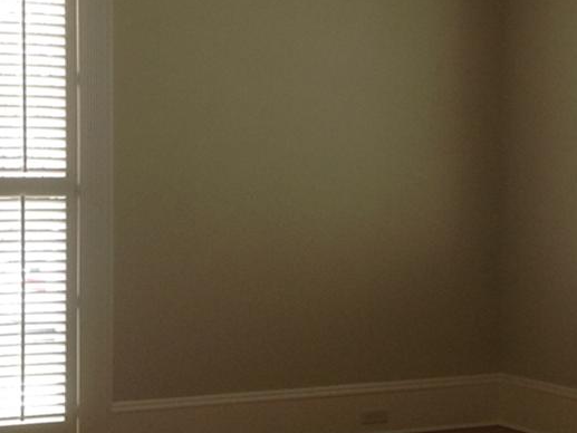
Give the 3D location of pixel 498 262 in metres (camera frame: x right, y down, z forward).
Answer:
(1.11, 0.25, 7.63)

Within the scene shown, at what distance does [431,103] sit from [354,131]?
46cm

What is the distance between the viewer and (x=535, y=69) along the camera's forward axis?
727cm

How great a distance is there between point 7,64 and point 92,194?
697mm

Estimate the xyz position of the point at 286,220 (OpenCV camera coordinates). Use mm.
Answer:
(-9, 19, 7156)

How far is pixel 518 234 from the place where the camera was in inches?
294

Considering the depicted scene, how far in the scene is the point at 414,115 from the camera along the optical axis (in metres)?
7.41

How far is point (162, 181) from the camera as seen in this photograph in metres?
6.91

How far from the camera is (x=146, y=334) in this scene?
6.90 meters

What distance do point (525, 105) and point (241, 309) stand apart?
178 cm

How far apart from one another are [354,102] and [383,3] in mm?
521

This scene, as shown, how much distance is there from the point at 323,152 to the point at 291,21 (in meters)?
0.66

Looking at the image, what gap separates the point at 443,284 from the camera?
7521mm

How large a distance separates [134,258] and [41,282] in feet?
1.49

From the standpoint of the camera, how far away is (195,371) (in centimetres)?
701

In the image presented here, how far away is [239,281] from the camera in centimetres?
707

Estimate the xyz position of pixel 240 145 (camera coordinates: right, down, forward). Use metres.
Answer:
(-0.23, -0.34, 7.06)

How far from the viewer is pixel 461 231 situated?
754cm
